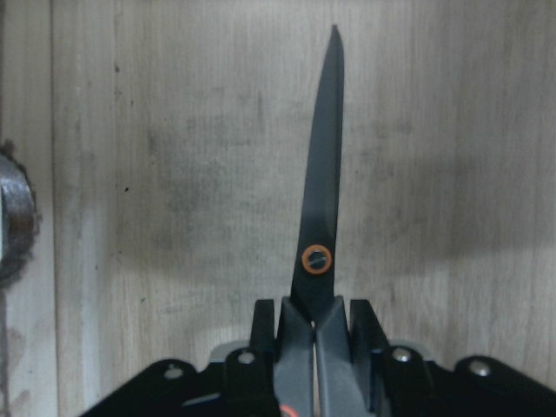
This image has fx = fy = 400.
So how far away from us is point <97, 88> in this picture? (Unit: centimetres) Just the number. 15.9
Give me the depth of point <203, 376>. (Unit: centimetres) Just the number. 11.3
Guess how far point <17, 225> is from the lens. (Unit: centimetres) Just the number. 12.7
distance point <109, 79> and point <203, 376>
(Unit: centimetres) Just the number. 12.8
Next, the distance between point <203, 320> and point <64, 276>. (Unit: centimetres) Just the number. 6.2
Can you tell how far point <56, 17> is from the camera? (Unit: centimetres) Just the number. 13.6
